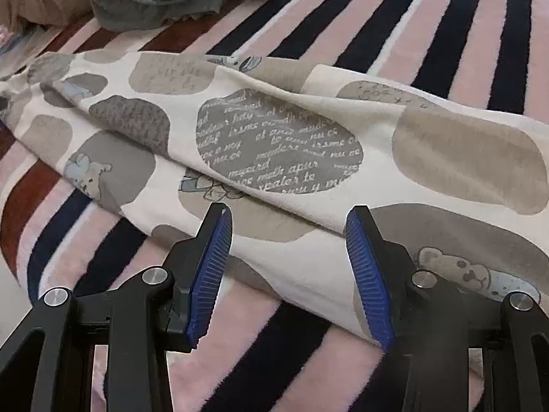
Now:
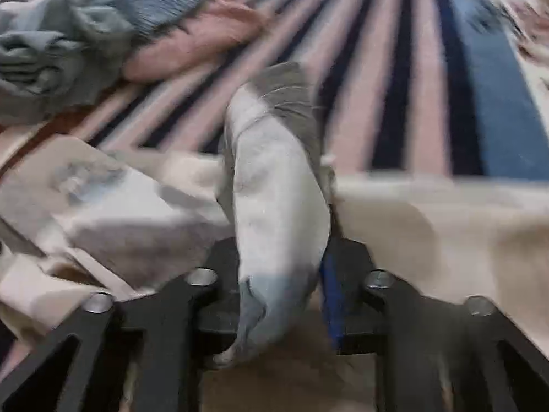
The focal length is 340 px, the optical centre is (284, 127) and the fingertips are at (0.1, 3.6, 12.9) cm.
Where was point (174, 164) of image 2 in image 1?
[320, 77]
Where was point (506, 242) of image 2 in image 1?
out of view
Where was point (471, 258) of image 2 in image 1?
out of view
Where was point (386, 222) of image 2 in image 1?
[505, 149]
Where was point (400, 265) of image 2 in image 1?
[512, 194]
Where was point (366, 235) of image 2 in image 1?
[487, 161]
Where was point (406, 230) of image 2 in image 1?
[521, 160]
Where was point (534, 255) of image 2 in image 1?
out of view
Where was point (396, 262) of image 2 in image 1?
[510, 191]
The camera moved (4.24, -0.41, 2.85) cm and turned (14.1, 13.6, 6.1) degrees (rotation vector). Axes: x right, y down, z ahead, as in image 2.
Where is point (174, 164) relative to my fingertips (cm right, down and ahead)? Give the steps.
In image 1: (320, 77)
Lens distortion: small
Corrected for the turn = (320, 77) rotated by (-14.1, -13.6, -6.1) degrees = (238, 162)
Parallax in x = 238 - 174 = 64 px
Pixels from centre = 238 - 284 = -46 px
Depth = (focal length · move right - pixels from centre · move ahead) / parallax = (340 · 4.24 - (-46) · 2.85) / 64 = (1441.6 - (-131.1)) / 64 = 1572.7 / 64 = 24.6 cm
Right of the camera ≈ -8.2 cm
Down from the camera ≈ 2.8 cm
From the fingertips = (right, down, depth) - fingertips = (-8.2, 2.8, 24.6) - (0.1, 3.6, 12.9) = (-8.3, -0.8, 11.7) cm
Between the fingers? no
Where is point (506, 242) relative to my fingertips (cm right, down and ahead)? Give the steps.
In image 1: out of view, so can't triangulate
Depth ≈ 14.9 cm
Right of the camera ≈ 12.2 cm
Down from the camera ≈ 6.3 cm
From the fingertips = (right, down, depth) - fingertips = (12.2, 6.3, 14.9) - (0.1, 3.6, 12.9) = (12.1, 2.7, 2.0) cm
Between the fingers? no
